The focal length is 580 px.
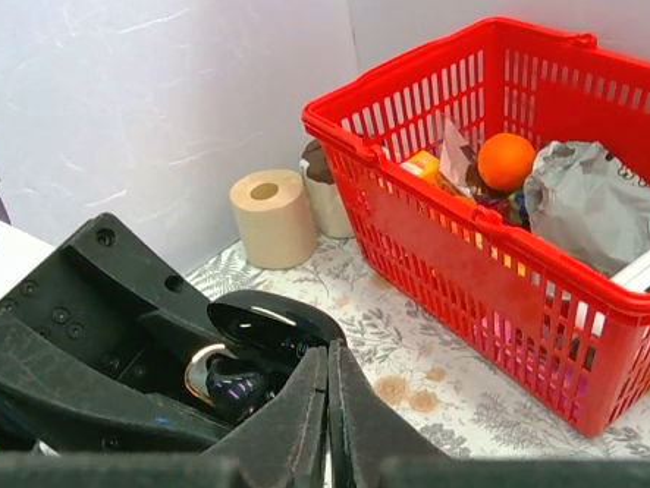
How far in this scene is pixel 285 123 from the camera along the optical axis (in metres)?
0.949

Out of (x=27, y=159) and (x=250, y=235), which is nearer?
(x=27, y=159)

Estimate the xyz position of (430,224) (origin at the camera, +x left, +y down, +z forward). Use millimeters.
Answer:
(-103, -18, 566)

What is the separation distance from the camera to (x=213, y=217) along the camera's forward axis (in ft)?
3.039

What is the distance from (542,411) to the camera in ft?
1.925

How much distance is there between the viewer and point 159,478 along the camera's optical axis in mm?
33

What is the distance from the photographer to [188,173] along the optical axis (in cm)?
86.7

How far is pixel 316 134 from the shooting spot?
663mm

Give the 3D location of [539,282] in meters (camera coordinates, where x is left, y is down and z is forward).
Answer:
(-0.174, 0.031, 0.464)

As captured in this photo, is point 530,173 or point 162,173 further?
point 162,173

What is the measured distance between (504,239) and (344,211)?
0.390m

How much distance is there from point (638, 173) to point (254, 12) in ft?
1.814

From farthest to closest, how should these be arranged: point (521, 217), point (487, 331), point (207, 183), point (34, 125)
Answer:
point (207, 183) > point (521, 217) > point (34, 125) > point (487, 331)

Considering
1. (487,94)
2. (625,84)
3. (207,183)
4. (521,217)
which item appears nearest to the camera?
(625,84)

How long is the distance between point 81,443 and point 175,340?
49 millimetres

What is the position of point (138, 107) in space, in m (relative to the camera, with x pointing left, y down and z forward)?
(0.247, -0.180, 0.780)

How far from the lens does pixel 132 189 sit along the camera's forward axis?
81.8 centimetres

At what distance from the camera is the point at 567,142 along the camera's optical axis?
0.686 metres

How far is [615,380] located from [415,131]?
42.2 centimetres

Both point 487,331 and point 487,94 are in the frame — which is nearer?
point 487,331

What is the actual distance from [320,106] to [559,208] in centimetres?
28.9

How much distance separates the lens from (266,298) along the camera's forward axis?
192 millimetres

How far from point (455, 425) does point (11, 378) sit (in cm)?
49.5
